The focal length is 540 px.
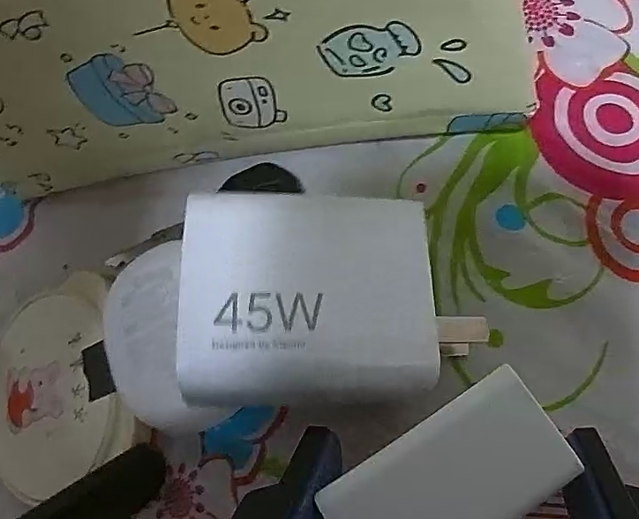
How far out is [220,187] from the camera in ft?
0.576

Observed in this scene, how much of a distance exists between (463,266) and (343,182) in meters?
0.045

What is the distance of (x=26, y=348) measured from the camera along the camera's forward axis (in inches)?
6.93

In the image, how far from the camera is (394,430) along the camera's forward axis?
0.434 ft

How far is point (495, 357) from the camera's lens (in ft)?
0.428

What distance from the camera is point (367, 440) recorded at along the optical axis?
0.439ft

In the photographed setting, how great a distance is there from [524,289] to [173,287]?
9.4 centimetres

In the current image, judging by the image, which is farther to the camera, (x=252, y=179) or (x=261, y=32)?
(x=252, y=179)

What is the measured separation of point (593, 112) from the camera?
0.481 feet

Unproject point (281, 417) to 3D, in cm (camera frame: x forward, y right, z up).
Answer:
(14.3, -1.1, -4.2)

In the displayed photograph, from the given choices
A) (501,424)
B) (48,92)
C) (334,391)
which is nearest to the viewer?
(501,424)

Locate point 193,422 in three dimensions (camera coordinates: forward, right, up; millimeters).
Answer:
(139, -35, -42)

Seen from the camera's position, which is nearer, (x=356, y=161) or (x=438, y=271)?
(x=438, y=271)

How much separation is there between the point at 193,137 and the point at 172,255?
0.037 meters

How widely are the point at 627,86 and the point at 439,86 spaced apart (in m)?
0.069

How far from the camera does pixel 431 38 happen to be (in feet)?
0.375

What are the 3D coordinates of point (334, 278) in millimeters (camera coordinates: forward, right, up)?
(116, 3, -4)

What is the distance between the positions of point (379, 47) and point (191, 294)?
0.069m

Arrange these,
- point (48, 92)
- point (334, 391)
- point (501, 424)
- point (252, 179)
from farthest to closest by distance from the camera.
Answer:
point (252, 179) → point (48, 92) → point (334, 391) → point (501, 424)

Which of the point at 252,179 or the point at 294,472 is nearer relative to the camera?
the point at 294,472

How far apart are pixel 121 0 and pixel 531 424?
123 mm

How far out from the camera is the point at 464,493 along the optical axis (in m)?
0.088

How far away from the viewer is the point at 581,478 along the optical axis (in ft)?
0.286
